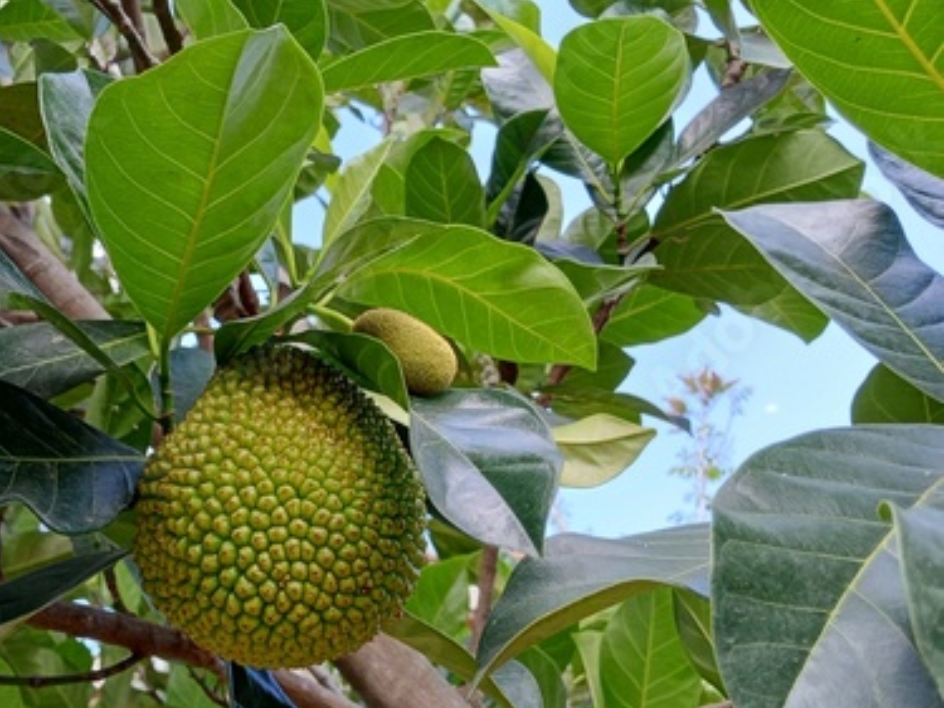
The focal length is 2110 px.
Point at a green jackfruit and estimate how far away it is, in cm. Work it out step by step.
Pixel: (280, 515)
Edge pixels: (270, 666), (293, 348)
Apparent size = sqrt((293 - 270)^2 + (666 - 348)^2) = 319 px
True size ≈ 14.5 cm
Distance from the camera = focal length * true size / apparent size = 2110 * 14.5 / 319 = 95.9 cm
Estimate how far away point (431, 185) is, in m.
1.244
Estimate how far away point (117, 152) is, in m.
0.893
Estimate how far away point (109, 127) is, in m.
0.881
